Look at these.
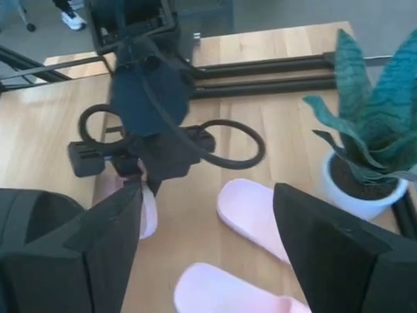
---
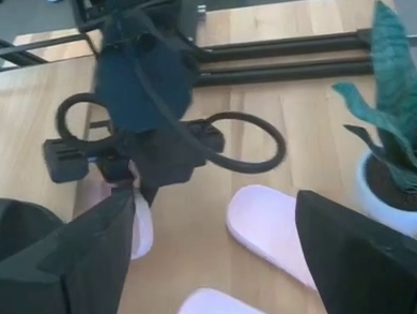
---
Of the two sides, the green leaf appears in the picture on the right.
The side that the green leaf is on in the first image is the right.
